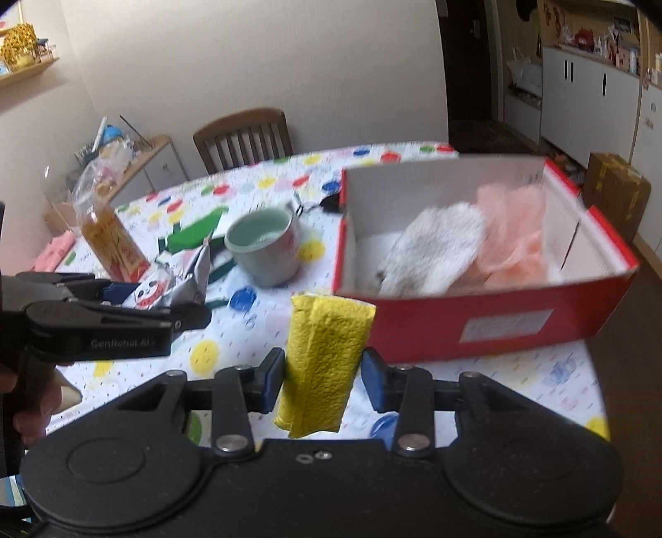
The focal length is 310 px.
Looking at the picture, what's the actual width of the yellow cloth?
3.4cm
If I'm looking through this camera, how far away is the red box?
20.4cm
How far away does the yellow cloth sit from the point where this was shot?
13.7cm
